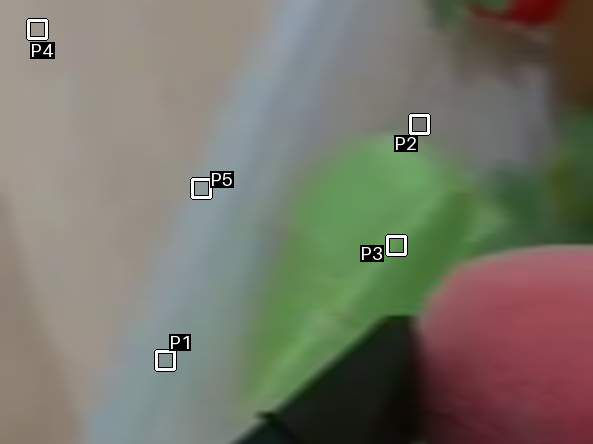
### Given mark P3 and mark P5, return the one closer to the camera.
Mark P3.

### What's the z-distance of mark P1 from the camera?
About 208 millimetres.

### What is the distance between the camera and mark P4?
About 222 millimetres.

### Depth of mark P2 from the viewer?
About 195 millimetres.

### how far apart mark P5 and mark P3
About 69 millimetres.

